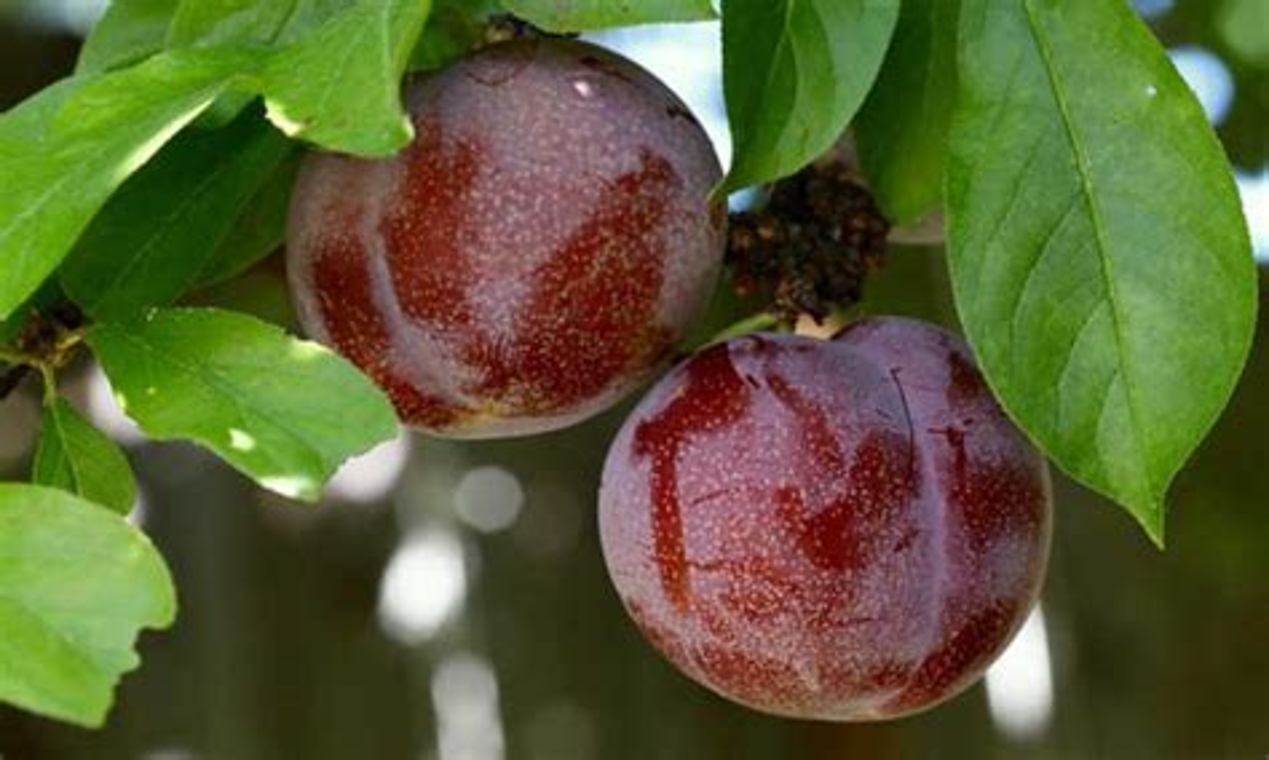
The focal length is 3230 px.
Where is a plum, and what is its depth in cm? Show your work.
Pixel: (825, 523)
Endpoints: (601, 507), (1045, 533)
Span in pixels = sqrt((1045 - 601)^2 + (533 - 507)^2) = 445 px
Physical span: about 5.4 cm
Depth = focal length * physical span / span in pixels = 3230 * 5.4 / 445 = 39.2 cm
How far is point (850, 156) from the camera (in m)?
0.433
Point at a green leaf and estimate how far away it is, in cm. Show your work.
Pixel: (244, 394)
Endpoints: (89, 341), (384, 440)
Span in pixels = sqrt((384 - 89)^2 + (440 - 341)^2) = 311 px
Physical span: about 3.5 cm
Depth = focal length * physical span / span in pixels = 3230 * 3.5 / 311 = 36.4 cm
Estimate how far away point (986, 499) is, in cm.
39.4
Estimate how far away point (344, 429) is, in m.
0.354
